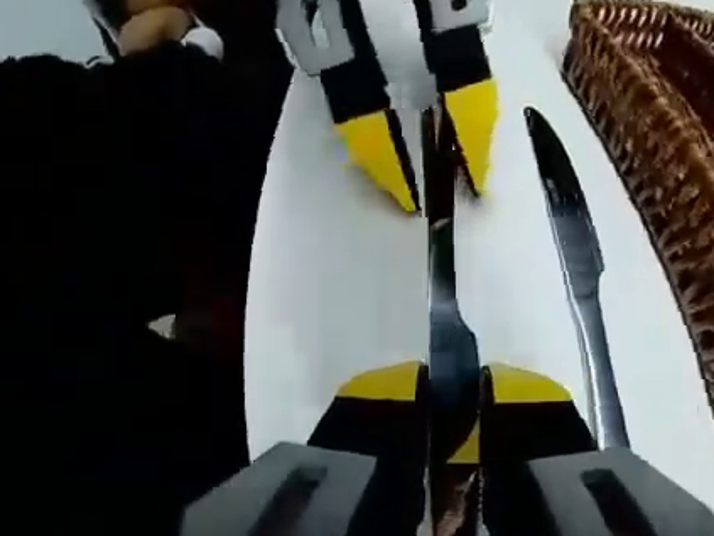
distance camera to the point at <470, 216> (centimeters)	15
viewer distance to the point at <525, 331> (centimeters)	12
est. distance the point at <610, 225> to the point at <380, 336> (centimeters)	11
